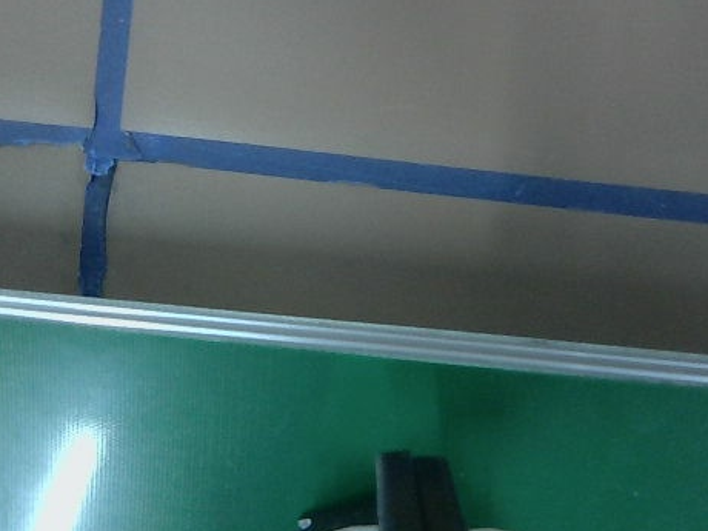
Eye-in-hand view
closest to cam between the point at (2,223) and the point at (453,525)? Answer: The point at (453,525).
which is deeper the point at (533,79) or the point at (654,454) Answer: The point at (533,79).
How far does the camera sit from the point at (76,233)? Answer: About 25.0 centimetres.
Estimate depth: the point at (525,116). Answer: About 24.1 centimetres.
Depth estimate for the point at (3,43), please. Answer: About 24.2 centimetres.
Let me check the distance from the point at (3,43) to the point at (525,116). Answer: About 17.9 centimetres.
